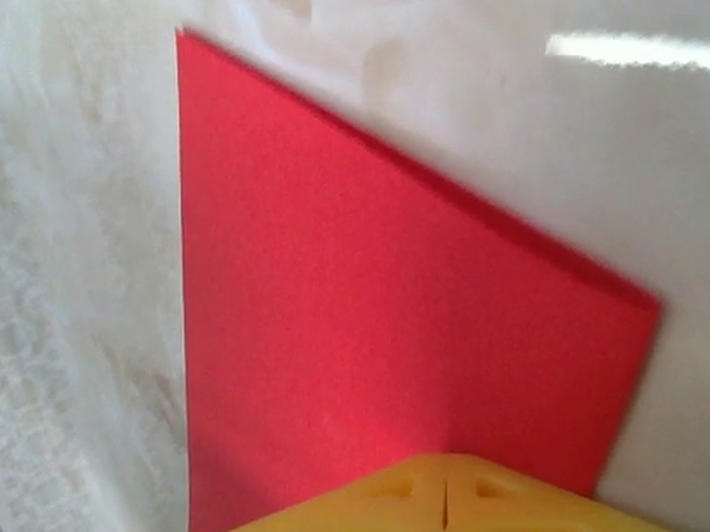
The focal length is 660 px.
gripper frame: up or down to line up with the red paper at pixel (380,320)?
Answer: Up.
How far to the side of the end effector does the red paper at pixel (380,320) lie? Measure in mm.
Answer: Left: 10 millimeters.
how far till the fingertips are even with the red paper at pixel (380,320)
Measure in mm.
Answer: 11 millimeters.
